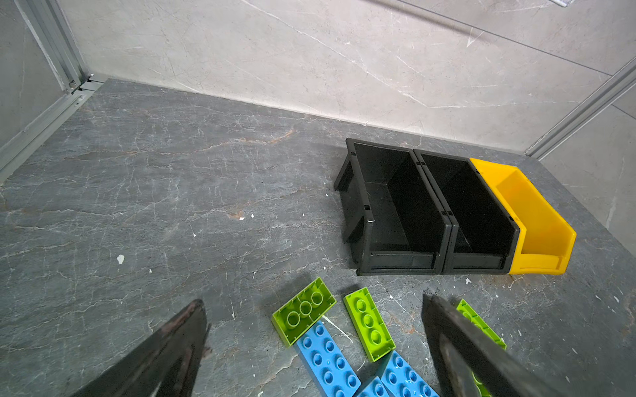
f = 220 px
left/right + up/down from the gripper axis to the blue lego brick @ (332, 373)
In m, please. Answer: Right 0.015 m and down 0.152 m
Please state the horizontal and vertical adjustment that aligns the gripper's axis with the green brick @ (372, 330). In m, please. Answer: Right 0.063 m and down 0.159 m
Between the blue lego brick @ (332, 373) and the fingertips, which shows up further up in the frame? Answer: The fingertips
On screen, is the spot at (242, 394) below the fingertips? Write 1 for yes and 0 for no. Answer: 1
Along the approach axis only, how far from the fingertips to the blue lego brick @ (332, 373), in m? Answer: 0.053 m
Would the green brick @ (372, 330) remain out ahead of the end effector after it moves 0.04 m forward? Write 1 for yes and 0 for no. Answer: 1
